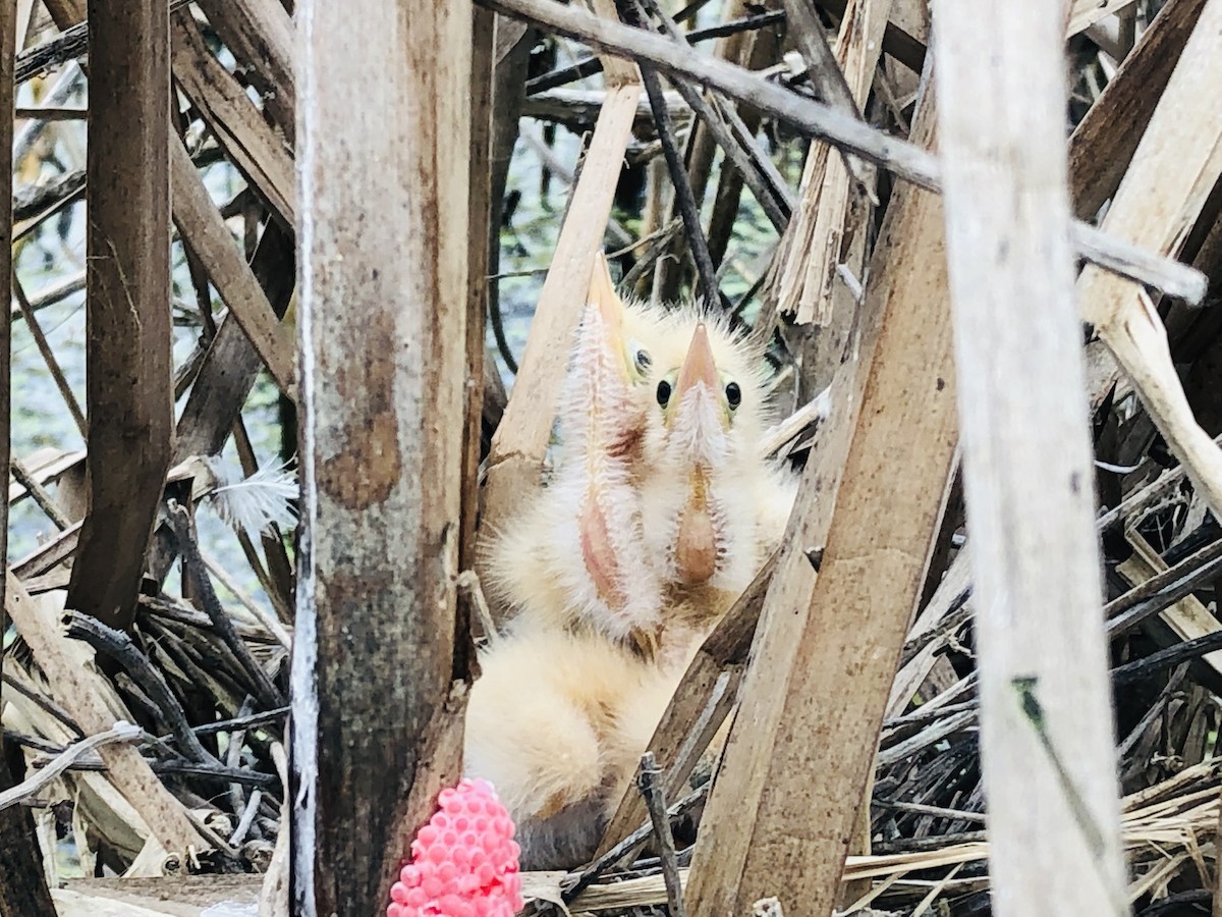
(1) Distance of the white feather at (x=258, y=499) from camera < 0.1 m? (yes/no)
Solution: No.
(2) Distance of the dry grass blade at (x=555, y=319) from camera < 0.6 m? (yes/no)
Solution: Yes.
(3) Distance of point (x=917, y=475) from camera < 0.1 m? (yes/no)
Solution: No.
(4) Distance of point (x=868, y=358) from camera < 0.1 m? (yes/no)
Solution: No.
